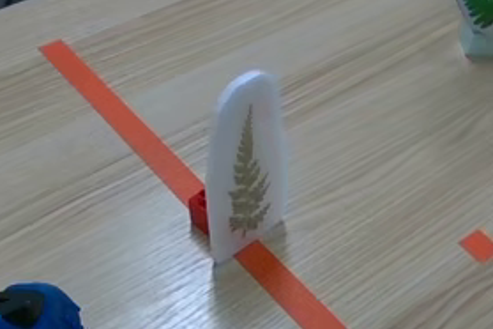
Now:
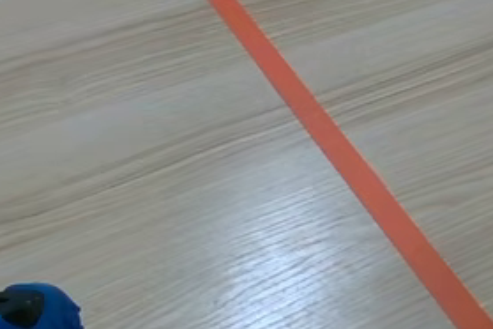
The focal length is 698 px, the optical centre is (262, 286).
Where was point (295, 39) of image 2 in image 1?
[137, 85]
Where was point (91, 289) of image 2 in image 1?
out of view
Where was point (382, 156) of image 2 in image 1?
hidden
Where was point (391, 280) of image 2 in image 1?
[256, 316]
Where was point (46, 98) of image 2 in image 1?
out of view
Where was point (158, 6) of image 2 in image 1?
out of view
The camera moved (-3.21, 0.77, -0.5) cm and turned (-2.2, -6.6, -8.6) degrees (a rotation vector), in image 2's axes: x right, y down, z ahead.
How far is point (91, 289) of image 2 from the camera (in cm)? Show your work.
Match in image 1: out of view, so can't triangulate
Depth ≈ 38.0 cm
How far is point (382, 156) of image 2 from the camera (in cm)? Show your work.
Match in image 1: hidden, so can't triangulate
Depth ≈ 43.5 cm
